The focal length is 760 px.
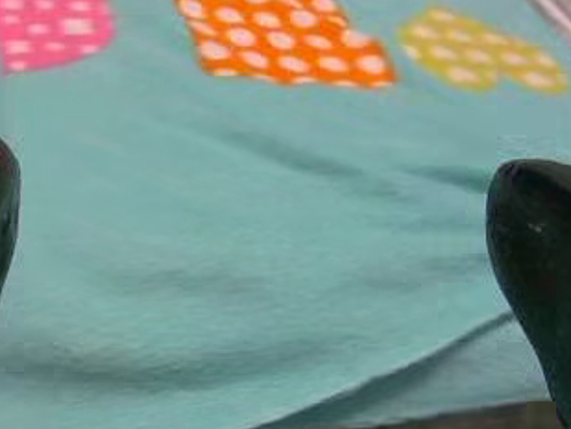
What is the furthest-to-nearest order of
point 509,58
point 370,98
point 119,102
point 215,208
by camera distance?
point 509,58
point 370,98
point 119,102
point 215,208

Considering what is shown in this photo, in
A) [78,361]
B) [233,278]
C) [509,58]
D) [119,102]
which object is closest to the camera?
[78,361]

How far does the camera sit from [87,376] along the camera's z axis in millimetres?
297

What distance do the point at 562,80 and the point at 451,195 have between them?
0.710 feet

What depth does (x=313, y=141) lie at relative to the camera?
0.434m

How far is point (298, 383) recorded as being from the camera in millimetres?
319

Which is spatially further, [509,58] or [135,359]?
[509,58]

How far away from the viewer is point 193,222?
0.359m

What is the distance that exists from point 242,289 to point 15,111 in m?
0.159

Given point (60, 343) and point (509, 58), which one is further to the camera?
point (509, 58)

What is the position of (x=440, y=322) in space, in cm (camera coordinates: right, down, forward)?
(6.9, 4.7, 35.3)

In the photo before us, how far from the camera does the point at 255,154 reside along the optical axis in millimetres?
411

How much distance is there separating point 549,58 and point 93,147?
0.392 m

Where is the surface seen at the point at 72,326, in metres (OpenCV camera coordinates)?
(-0.086, 0.045, 0.303)

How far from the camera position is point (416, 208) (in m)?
0.409

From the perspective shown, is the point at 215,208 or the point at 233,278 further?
the point at 215,208

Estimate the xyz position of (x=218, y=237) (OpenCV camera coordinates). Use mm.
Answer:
(-31, 10, 355)

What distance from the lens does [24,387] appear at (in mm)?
289

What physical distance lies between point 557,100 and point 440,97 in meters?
0.099

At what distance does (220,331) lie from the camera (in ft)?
1.047

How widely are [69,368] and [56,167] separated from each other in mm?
109

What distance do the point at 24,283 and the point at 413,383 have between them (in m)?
0.173

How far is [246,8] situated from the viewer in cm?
53.9
